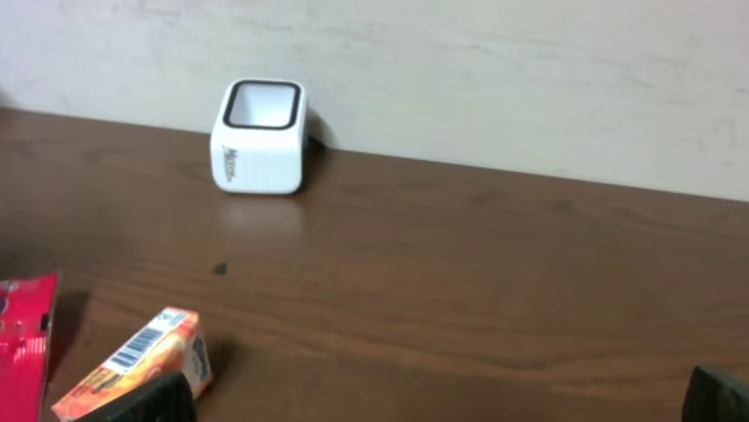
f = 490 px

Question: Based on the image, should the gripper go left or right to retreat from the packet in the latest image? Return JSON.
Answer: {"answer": "right"}

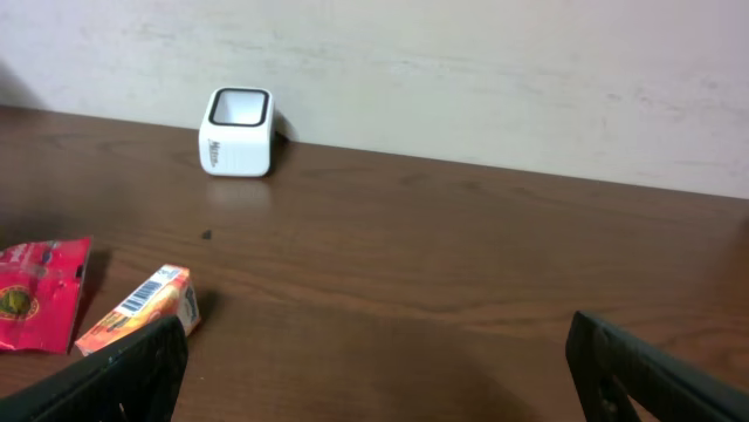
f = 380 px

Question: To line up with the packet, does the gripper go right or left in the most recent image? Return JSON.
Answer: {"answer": "left"}

